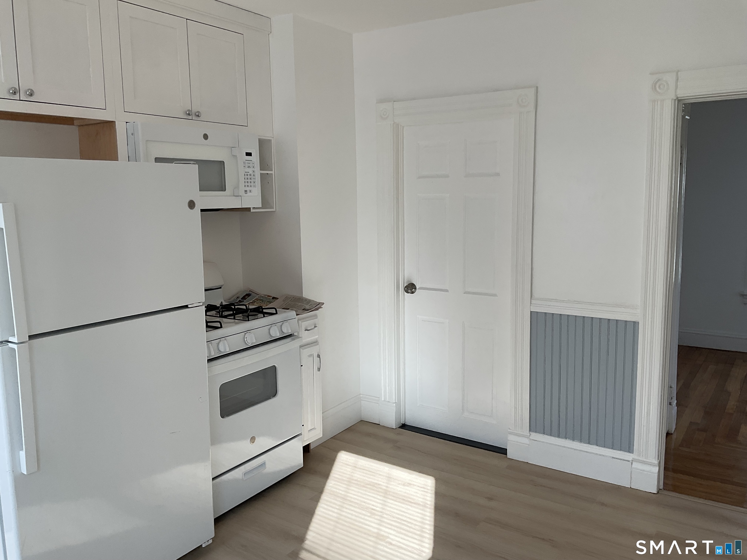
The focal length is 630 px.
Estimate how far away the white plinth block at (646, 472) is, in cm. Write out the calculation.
Opposite edges: (645, 459), (645, 491)
Actual span ≈ 16.8 cm
Span in pixels = 491 - 459 = 32 px
Depth = focal length × actual span / span in pixels = 630 × 16.8 / 32 = 330.8 cm
